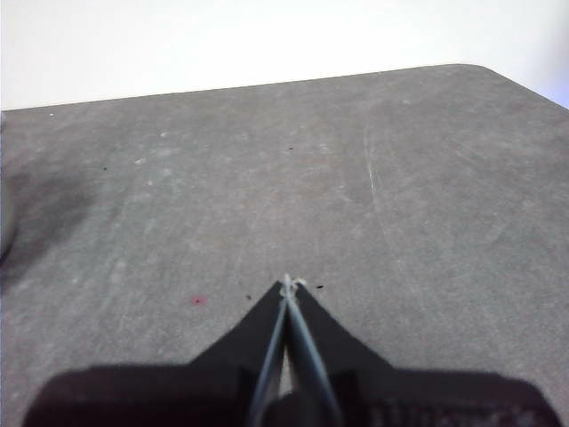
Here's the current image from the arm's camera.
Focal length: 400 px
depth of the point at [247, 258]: 325 millimeters.
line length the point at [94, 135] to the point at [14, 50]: 234 millimeters.
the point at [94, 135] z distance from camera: 570 millimeters.
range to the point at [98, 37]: 641 millimeters.
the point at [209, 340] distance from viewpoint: 260 millimeters.
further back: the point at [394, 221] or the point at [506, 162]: The point at [506, 162].
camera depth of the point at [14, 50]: 639 millimeters.
